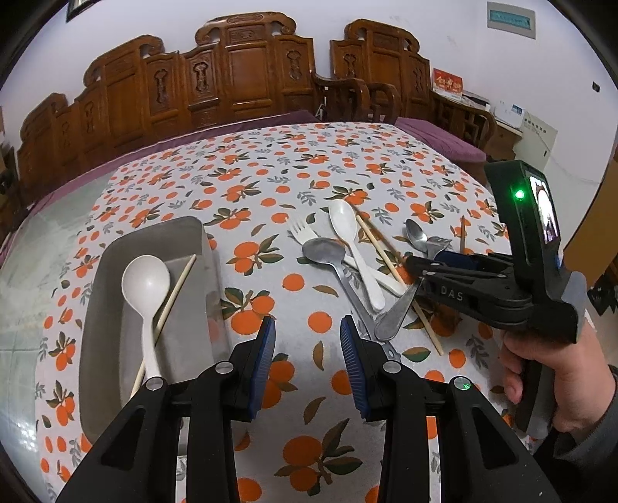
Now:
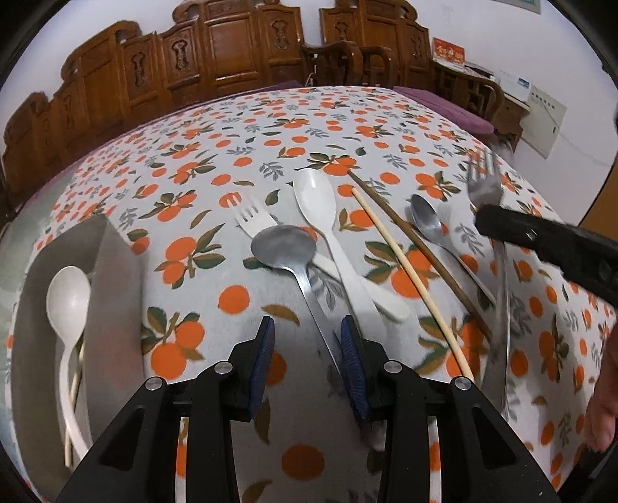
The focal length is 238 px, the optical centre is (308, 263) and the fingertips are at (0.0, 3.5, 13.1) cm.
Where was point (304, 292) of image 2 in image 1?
[340, 277]
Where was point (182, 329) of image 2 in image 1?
[256, 301]
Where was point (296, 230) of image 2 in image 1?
[331, 240]
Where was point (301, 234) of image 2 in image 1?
[334, 243]
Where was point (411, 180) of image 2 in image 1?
[407, 209]
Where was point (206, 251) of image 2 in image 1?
[268, 252]
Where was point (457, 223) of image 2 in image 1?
[438, 238]
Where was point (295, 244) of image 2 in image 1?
[332, 249]
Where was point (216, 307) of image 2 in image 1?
[281, 287]
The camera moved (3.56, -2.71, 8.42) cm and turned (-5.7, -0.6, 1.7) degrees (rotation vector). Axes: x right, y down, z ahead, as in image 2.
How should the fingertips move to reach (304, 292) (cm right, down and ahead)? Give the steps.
In image 1: (340, 277)
Lens distortion: small
With the camera's turn undone = (340, 277) rotated by (5.7, 0.6, -1.7) degrees = (343, 252)
Shift in y = 252 − 292 = -40 px
Pixels from centre = 252 − 263 = -11 px
Depth = (focal length × move down − pixels from centre × move ahead) / shift = (238 × (-2.71) − (-11) × 8.42) / (-40) = (-644.98 − (-92.62)) / (-40) = -552.36 / (-40) = 13.8 cm
Right of the camera = (x − centre x) × depth / focal length = (304 − 308) × 13.8 / 238 = -0.2 cm
Down from the camera = (y − centre y) × depth / focal length = (292 − 263) × 13.8 / 238 = 1.7 cm
From the fingertips = (right, down, depth) − fingertips = (-0.2, 1.7, 13.8) − (0.0, 3.5, 13.1) = (-0.2, -1.8, 0.7) cm
Would the fingertips close on that exact spot? maybe
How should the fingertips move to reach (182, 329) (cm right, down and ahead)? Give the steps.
In image 1: (256, 301)
Lens distortion: too large to triangulate
Estimated depth ≈ 13.2 cm
Right of the camera ≈ -8.0 cm
Down from the camera ≈ 4.2 cm
From the fingertips = (right, down, depth) − fingertips = (-8.0, 4.2, 13.2) − (0.0, 3.5, 13.1) = (-8.0, 0.7, 0.1) cm
Would the fingertips close on that exact spot? no
